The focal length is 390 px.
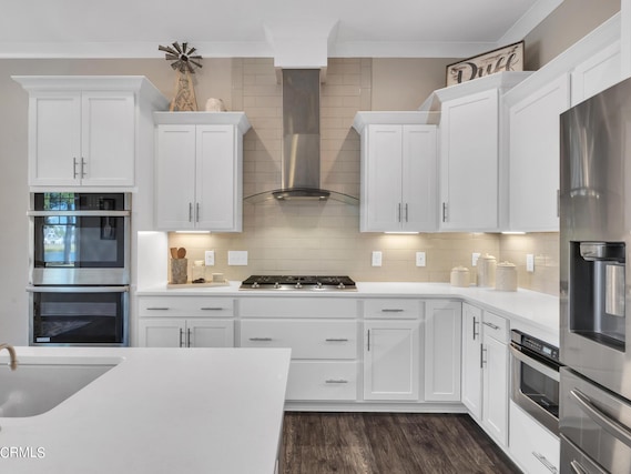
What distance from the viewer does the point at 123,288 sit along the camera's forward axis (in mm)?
2701

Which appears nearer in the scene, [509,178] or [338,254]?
[509,178]

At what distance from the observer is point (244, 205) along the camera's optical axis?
3.40 m

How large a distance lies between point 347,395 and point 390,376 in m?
0.35

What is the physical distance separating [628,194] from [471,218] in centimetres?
180

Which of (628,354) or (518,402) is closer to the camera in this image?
(628,354)

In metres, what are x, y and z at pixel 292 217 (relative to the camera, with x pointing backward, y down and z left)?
(-3.43, -0.18, 0.21)

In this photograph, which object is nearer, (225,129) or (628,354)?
(628,354)

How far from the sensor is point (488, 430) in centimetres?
240

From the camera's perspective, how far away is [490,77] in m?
2.71

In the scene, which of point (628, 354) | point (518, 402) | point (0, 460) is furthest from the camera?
point (518, 402)

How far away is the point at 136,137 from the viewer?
274cm

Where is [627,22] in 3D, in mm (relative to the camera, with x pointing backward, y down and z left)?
(-1437, -772, -1121)

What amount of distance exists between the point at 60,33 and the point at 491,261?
159 inches

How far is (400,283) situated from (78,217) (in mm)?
2592

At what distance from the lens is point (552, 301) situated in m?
2.50

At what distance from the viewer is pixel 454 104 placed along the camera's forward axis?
9.59 ft

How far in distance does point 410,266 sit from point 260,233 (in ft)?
4.48

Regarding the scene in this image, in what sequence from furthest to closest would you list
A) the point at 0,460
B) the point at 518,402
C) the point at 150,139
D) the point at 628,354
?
1. the point at 150,139
2. the point at 518,402
3. the point at 628,354
4. the point at 0,460

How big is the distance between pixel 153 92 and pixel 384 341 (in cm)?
258

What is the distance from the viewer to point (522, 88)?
8.21 ft

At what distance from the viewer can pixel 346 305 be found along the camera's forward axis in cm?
284

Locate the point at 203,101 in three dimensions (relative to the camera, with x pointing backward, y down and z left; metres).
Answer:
(-3.40, -1.21, 1.00)
